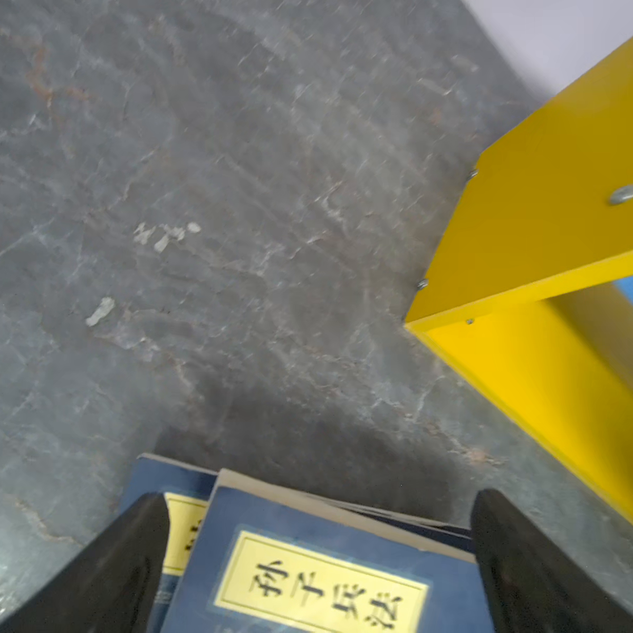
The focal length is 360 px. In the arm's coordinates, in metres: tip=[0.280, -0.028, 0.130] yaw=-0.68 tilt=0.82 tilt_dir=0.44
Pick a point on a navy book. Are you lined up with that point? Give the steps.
Navy book: at (294, 563)
Going straight down, the gripper lands at: (239, 475)
Gap right in the picture ≈ 0.023 m
Gap up in the picture ≈ -0.034 m
Picture right, in the arm's axes = (cos(yaw), sin(yaw)) = (cos(-0.68), sin(-0.68)) = (0.778, -0.629)
Picture up, in the arm's axes = (-sin(yaw), cos(yaw)) = (0.629, 0.778)
Move = gap right · picture right + gap up · picture up = 0.023 · (0.778, -0.629) + (-0.034) · (0.629, 0.778) = (-0.003, -0.041) m
New position = tip + move = (0.280, -0.028) + (-0.003, -0.041) = (0.277, -0.069) m
Length of the move = √((-0.003)² + (-0.041)²) = 0.041 m
Lined up (within 0.02 m)? 0.041 ≥ 0.02, so no
